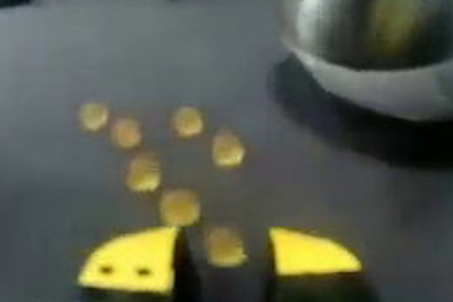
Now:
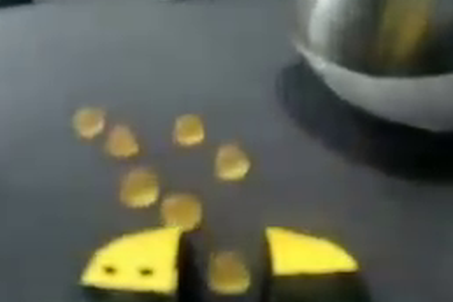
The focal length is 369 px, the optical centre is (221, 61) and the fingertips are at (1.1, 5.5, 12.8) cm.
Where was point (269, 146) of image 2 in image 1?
[262, 135]
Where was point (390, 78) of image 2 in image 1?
[372, 72]
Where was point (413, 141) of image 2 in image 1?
[398, 131]
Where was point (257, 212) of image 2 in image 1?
[253, 197]
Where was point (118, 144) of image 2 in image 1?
[122, 136]
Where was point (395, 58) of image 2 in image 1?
[377, 54]
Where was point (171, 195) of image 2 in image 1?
[169, 192]
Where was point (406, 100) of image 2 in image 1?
[388, 92]
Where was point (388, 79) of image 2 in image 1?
[371, 73]
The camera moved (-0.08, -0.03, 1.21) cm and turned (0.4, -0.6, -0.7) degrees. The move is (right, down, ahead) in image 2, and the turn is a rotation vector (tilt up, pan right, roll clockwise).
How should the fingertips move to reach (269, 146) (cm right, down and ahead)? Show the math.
Same point in image 1: (262, 135)
Lens distortion: small
With the camera's turn undone = (262, 135) rotated by (-0.4, 0.6, 0.7) degrees = (265, 138)
Shift in y = 138 - 146 = -8 px, too small to triangulate
Estimated depth ≈ 18.6 cm
Right of the camera = (x - centre x) * depth / focal length = (269 - 221) * 18.6 / 369 = 2.4 cm
Down from the camera = (y - centre y) * depth / focal length = (146 - 61) * 18.6 / 369 = 4.3 cm
From the fingertips = (right, down, depth) - fingertips = (2.4, 4.3, 18.6) - (1.1, 5.5, 12.8) = (1.3, -1.2, 5.8) cm
Between the fingers? no
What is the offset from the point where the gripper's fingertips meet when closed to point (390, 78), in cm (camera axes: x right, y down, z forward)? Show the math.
Same point in image 1: (372, 72)
Lens distortion: too large to triangulate
Estimated depth ≈ 14.4 cm
Right of the camera ≈ 7.1 cm
Down from the camera ≈ 0.7 cm
From the fingertips = (right, down, depth) - fingertips = (7.1, 0.7, 14.4) - (1.1, 5.5, 12.8) = (6.0, -4.8, 1.6) cm
Between the fingers? no
